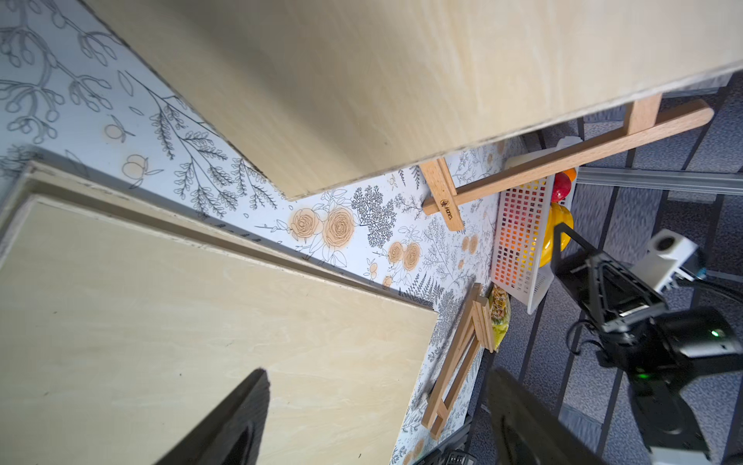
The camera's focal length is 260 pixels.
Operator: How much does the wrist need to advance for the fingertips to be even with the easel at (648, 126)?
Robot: ~177mm
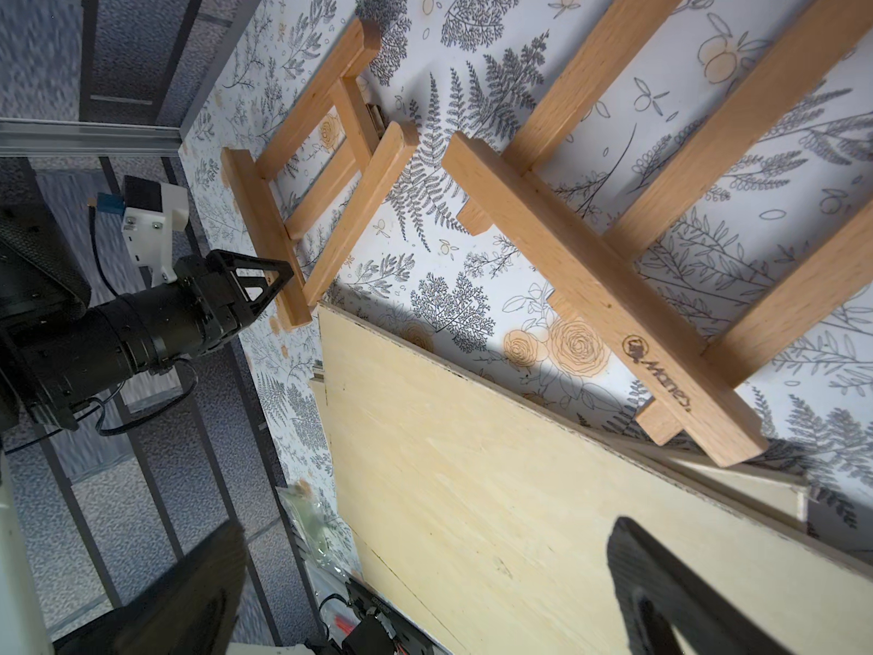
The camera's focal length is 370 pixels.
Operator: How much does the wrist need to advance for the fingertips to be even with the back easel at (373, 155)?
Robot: ~227mm
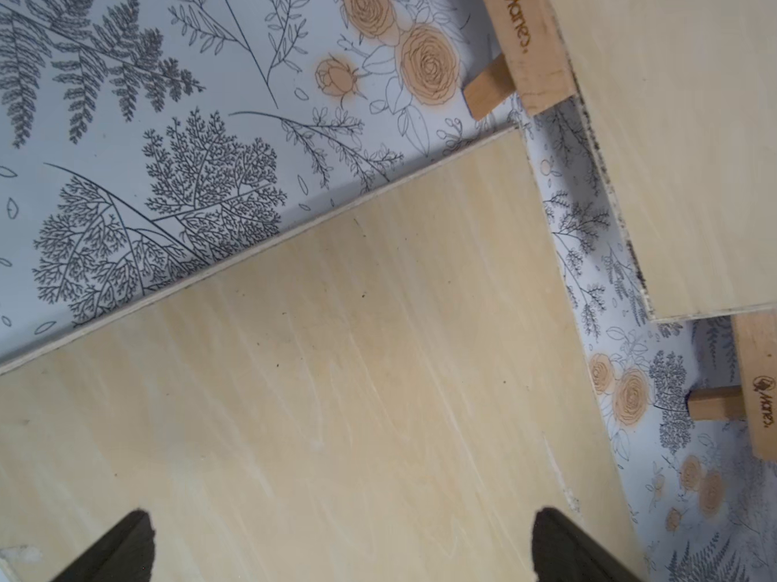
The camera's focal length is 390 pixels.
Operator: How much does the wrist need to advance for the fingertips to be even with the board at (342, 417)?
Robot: ~88mm
